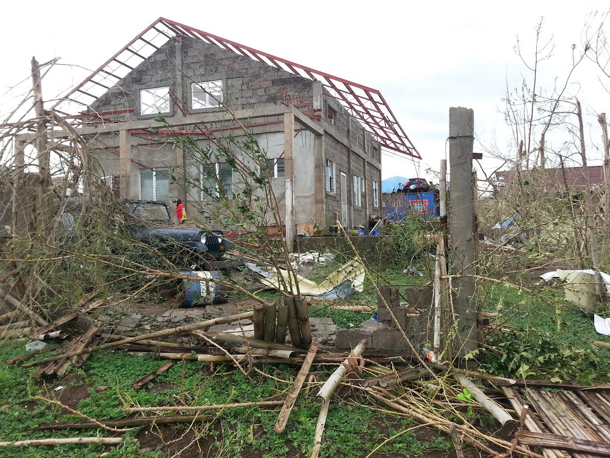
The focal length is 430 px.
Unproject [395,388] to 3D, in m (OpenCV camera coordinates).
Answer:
(0.82, 1.44, 3.91)

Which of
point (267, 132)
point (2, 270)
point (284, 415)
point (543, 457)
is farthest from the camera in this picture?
point (267, 132)

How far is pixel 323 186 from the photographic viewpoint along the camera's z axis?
15184 mm

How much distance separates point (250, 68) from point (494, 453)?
609 inches

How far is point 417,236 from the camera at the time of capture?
5.22 meters

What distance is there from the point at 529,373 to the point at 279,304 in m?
2.44

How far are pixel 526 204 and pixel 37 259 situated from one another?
6.14 meters

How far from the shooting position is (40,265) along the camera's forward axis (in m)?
5.25

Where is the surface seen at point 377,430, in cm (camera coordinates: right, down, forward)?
(58, 159, 342)

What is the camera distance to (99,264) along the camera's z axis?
16.7 feet

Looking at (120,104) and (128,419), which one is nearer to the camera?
(128,419)

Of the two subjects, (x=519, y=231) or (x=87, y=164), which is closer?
(x=519, y=231)

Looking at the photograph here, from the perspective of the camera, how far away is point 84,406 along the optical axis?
3.81 meters

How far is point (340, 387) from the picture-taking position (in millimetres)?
3956

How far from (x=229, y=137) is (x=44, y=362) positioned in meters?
3.18

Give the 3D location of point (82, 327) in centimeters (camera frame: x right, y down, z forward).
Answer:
(-291, 129, 564)

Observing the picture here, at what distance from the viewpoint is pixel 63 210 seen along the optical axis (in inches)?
212

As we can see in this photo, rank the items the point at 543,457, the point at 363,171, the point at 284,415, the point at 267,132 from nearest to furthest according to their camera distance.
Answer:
the point at 543,457
the point at 284,415
the point at 267,132
the point at 363,171

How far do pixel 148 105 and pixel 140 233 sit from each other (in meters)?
12.0

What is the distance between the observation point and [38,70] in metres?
5.61

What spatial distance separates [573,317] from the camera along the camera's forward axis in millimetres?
6798

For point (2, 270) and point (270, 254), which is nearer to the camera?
point (270, 254)

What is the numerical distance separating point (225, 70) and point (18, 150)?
12054 mm
